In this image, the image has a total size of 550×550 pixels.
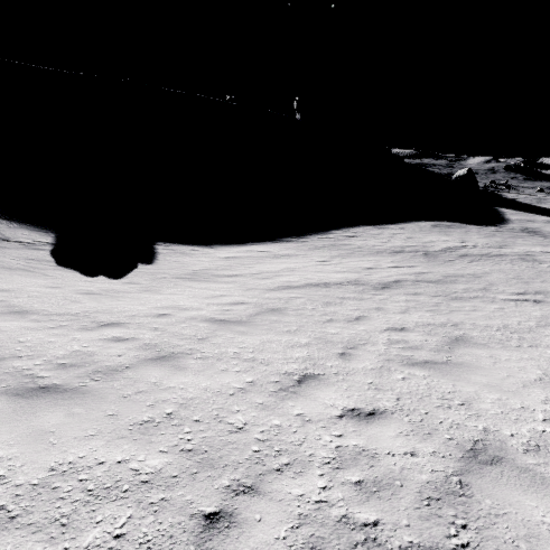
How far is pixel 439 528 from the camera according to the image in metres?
2.89

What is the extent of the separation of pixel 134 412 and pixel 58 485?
1.17 m

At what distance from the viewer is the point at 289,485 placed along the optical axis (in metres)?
3.17

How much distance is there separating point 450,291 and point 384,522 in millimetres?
10726

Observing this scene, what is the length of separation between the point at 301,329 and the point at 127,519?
548 centimetres

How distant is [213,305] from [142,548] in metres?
7.31

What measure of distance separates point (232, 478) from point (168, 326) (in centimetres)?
448

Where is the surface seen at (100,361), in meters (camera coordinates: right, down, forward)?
(-2.61, 1.29, 5.14)

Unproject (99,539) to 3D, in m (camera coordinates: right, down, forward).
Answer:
(-1.22, 1.83, 2.42)

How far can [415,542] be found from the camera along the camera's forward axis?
2736 millimetres

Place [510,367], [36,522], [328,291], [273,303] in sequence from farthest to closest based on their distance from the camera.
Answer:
[328,291], [273,303], [510,367], [36,522]

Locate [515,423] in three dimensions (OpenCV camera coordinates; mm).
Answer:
(2770, 1731, 4517)

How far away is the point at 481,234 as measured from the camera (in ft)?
95.0

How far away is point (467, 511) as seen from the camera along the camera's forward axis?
3089 millimetres

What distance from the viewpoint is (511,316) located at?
9679 millimetres

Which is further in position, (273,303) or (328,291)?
(328,291)

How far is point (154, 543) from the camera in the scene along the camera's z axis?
2.46 m

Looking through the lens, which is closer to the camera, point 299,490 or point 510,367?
point 299,490

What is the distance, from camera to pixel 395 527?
2.85 m

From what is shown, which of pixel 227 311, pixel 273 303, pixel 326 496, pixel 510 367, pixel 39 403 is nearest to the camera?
pixel 326 496

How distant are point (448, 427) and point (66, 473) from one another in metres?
3.98

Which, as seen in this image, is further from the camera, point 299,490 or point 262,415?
point 262,415

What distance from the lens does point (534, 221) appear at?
43041 mm
